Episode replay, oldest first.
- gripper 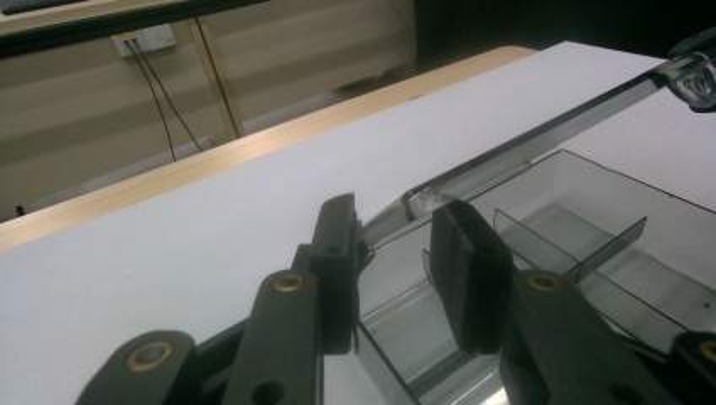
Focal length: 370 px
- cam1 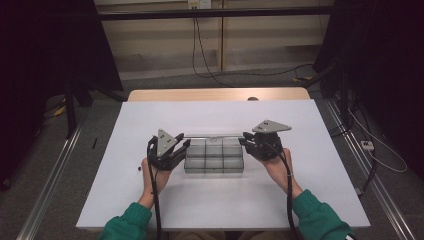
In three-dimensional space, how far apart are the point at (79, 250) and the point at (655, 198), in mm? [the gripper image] 399 mm.
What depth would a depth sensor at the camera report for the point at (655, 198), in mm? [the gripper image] 204 mm.
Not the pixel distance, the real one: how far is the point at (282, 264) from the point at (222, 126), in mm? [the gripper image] 1300 mm.
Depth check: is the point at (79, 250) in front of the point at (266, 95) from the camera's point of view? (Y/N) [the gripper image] Y.
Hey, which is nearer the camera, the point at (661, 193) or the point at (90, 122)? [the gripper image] The point at (661, 193).
